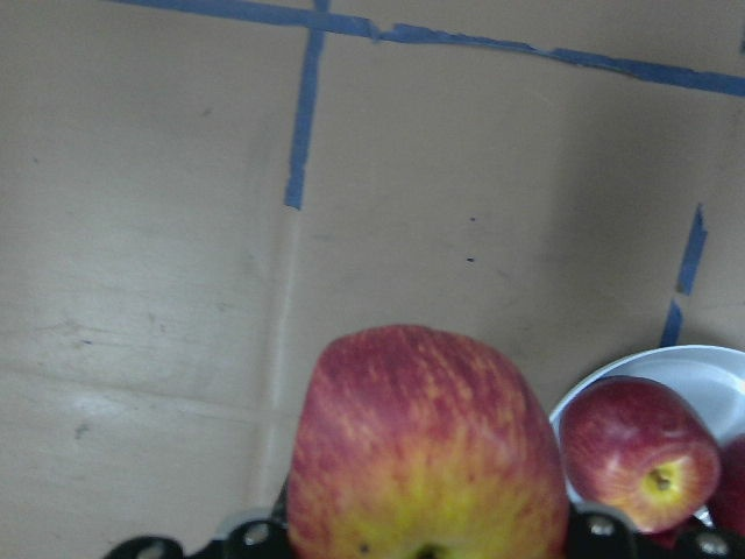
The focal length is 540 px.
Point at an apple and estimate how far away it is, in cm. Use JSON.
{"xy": [425, 453], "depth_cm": 10.2}
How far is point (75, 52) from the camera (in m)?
0.301
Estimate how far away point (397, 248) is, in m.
0.319
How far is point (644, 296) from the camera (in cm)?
32.1
